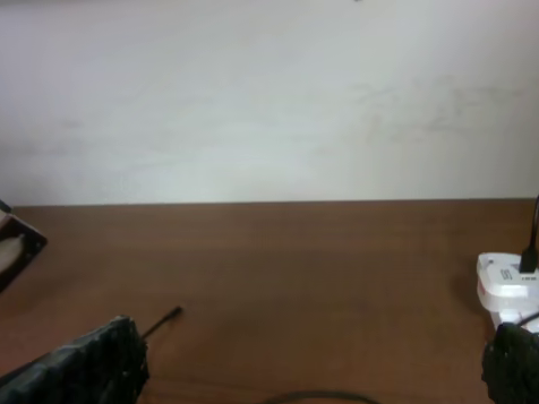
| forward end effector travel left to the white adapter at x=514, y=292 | 0.234 m |
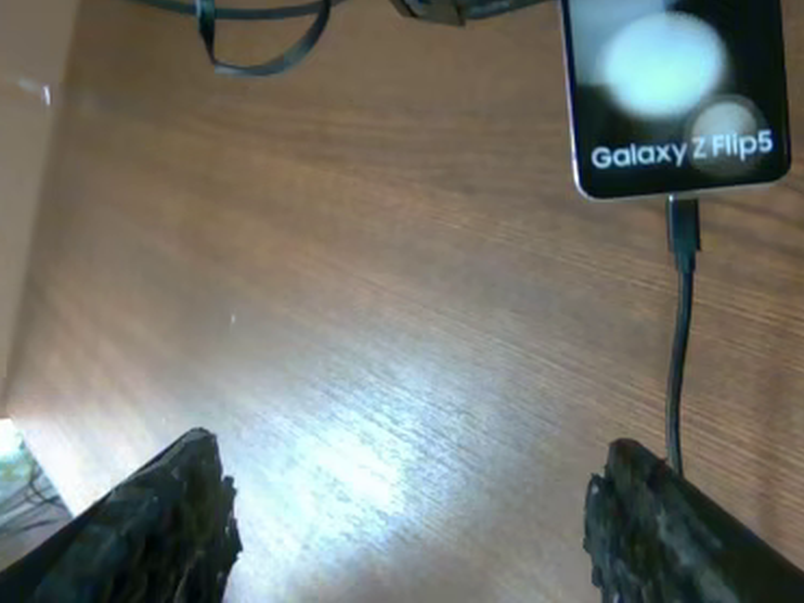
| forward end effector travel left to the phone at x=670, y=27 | 0.168 m |
